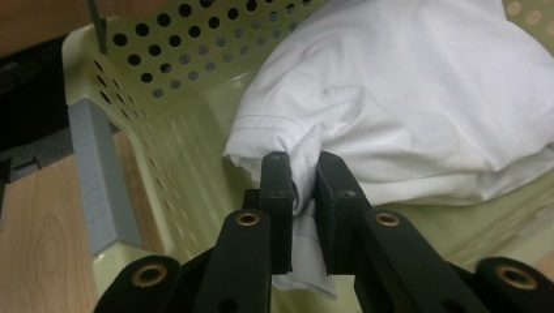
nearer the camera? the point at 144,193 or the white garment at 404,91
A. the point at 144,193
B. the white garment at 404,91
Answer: B. the white garment at 404,91
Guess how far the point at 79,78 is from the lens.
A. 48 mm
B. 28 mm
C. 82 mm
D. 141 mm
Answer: D. 141 mm
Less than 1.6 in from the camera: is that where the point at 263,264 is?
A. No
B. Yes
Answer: A. No
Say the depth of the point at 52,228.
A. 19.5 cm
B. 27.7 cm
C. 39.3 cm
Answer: A. 19.5 cm
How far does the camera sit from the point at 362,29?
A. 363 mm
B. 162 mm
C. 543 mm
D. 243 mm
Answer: B. 162 mm
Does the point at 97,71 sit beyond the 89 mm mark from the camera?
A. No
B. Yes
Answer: B. Yes
